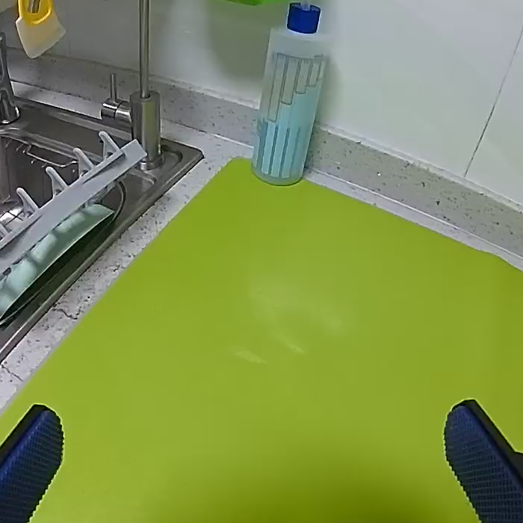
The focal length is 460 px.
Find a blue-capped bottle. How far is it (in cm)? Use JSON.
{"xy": [297, 54], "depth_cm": 41.7}
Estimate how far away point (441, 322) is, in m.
0.419
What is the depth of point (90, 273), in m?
0.416
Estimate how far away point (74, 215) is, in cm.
39.0
